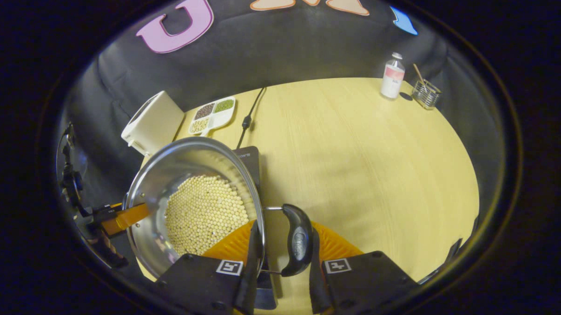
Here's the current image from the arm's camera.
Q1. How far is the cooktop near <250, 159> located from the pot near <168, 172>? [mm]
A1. Around 159 millimeters.

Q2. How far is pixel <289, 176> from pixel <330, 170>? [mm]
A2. Around 79 millimeters.

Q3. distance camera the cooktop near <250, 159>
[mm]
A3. Around 247 millimeters.

